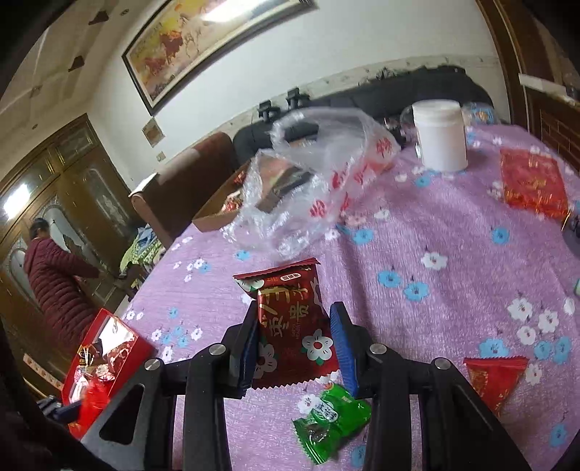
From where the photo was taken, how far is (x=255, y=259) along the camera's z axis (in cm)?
31.4

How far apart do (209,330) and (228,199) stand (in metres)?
0.367

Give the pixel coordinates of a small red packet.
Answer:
(495, 379)

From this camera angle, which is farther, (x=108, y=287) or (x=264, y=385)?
(x=108, y=287)

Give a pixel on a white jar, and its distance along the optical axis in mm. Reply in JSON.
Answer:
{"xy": [440, 136], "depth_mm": 240}

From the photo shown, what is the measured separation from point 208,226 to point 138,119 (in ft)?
8.472

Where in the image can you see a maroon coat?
[51, 275]

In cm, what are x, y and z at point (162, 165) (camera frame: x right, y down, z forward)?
(-161.3, -101.9, 221.2)

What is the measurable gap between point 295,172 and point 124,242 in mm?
3331

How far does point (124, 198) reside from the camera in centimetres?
254.2

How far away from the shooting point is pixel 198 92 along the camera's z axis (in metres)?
1.476

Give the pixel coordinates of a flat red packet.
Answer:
(533,183)

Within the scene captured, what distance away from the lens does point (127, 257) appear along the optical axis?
197.5 cm

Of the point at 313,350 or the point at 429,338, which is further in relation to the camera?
the point at 429,338

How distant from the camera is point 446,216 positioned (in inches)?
8.47

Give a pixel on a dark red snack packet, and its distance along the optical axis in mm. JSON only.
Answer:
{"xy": [290, 326], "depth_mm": 108}

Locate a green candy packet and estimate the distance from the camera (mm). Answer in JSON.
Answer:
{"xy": [332, 422], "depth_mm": 114}

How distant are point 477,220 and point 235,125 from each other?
1.928 m

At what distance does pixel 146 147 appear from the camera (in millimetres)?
2067

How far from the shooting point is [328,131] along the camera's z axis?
0.924 feet

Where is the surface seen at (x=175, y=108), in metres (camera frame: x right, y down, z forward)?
(-1.176, -1.383, 1.622)

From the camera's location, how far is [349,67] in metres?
1.093

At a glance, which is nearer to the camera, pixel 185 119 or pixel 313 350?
pixel 313 350
